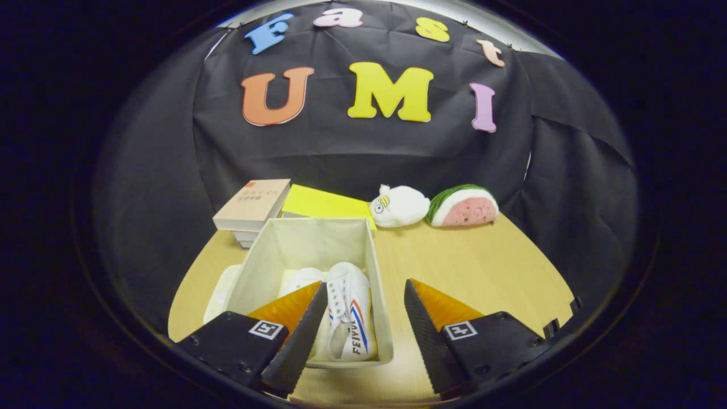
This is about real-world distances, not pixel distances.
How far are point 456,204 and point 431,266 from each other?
0.221m

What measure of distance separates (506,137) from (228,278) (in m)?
1.121

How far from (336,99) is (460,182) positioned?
60.6 cm

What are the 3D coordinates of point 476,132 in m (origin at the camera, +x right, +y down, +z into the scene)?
(0.433, -0.354, 0.581)

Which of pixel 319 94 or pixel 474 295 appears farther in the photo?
pixel 319 94

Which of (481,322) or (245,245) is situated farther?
(245,245)

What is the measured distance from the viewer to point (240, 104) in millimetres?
420

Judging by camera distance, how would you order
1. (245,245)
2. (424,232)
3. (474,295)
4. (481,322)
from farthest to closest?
(424,232), (245,245), (474,295), (481,322)

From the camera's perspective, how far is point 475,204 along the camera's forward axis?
0.473m

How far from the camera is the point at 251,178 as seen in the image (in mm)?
593

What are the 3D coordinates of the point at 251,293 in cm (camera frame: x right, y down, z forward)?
(-15.2, 12.5, 17.4)

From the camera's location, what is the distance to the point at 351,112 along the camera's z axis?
51.9cm

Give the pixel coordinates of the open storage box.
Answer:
[372, 266]

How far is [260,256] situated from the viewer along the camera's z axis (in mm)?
226

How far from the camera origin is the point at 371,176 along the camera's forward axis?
65.3 cm

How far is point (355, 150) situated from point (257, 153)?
0.367m

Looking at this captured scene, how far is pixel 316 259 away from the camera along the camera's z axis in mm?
318

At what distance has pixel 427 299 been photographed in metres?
0.106
